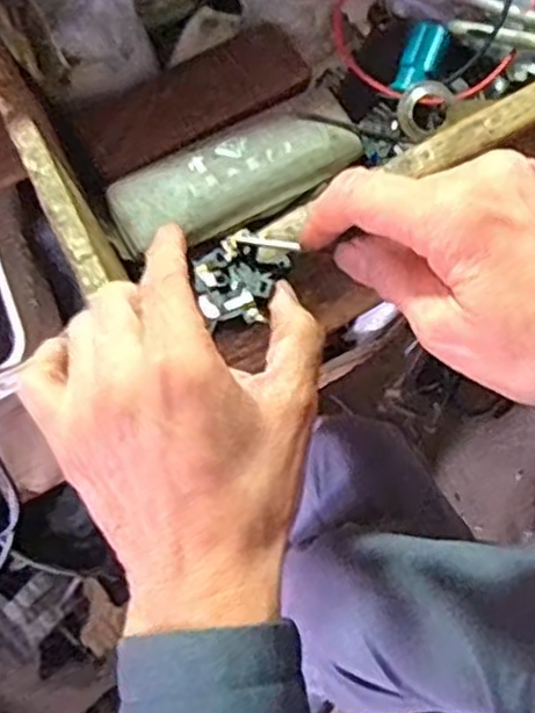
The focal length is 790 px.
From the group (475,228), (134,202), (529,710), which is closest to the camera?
(475,228)

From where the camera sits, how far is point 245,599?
0.977ft

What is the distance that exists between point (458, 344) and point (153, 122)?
0.908 feet

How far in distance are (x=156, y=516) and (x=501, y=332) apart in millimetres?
143

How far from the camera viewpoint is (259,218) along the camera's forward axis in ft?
1.517

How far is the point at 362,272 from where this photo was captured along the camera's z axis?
0.323 meters

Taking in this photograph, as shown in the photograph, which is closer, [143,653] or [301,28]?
[143,653]

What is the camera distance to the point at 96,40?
1.586 ft

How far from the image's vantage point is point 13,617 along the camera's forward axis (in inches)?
40.38

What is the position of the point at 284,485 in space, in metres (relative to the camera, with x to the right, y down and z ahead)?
(0.008, 0.049, 0.314)

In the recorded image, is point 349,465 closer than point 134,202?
No

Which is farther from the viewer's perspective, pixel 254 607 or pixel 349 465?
pixel 349 465

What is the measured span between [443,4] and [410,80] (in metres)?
0.066

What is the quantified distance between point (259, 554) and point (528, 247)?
0.492 feet

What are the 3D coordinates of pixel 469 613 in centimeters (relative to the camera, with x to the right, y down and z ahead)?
(10.7, 13.4, 42.2)

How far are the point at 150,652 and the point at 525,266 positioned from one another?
192 mm

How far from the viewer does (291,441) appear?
315 mm

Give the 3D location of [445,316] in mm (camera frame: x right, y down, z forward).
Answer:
(64, -15, 280)

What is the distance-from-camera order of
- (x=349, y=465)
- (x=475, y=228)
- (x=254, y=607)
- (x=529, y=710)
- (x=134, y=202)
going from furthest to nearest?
(x=349, y=465)
(x=134, y=202)
(x=529, y=710)
(x=254, y=607)
(x=475, y=228)

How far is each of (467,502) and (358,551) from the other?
25.13 inches

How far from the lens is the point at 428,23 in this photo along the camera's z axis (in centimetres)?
48.2

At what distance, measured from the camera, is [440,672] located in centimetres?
42.4

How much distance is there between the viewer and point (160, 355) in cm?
30.0
